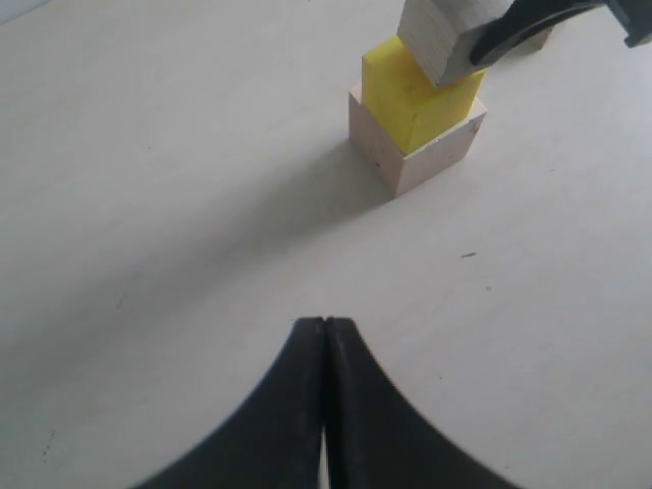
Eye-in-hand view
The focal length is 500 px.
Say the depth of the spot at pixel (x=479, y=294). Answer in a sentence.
The camera is 42.6 cm from the spot at pixel (x=479, y=294).
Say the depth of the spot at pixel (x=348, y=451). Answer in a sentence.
The camera is 6.7 cm from the spot at pixel (x=348, y=451).
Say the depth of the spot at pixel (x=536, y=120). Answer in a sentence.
The camera is 47.9 cm from the spot at pixel (x=536, y=120).
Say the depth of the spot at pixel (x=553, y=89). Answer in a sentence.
The camera is 49.0 cm from the spot at pixel (x=553, y=89).
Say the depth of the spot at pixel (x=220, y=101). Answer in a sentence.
The camera is 50.3 cm from the spot at pixel (x=220, y=101).
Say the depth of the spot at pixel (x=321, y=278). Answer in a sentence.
The camera is 43.7 cm from the spot at pixel (x=321, y=278).
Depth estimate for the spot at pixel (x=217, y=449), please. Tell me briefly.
Approximately 6.6 cm.
